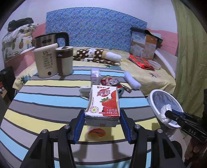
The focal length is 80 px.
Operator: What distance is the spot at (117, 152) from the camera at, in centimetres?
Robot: approx. 13.8 centimetres
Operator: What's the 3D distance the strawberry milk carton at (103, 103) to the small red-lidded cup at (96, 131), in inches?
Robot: approx. 2.8 inches
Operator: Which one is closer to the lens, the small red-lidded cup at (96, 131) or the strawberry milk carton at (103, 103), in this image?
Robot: the strawberry milk carton
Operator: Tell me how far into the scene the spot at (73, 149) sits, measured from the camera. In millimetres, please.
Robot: approx. 132 millimetres
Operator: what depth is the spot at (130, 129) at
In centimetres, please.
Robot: approx. 7.1 centimetres
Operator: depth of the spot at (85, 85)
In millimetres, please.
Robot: approx. 319 millimetres
